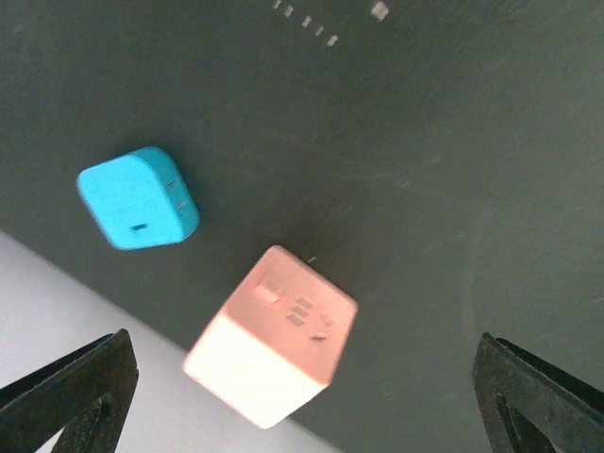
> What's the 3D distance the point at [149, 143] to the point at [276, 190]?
approx. 0.079 metres
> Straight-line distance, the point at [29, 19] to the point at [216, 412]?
approx. 0.301 metres
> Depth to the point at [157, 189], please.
approx. 0.198 metres
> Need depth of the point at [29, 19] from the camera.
approx. 0.193 metres
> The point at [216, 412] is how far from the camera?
approx. 0.313 metres
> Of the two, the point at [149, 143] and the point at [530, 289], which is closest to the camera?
the point at [530, 289]
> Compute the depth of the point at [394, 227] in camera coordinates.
approx. 0.174 metres
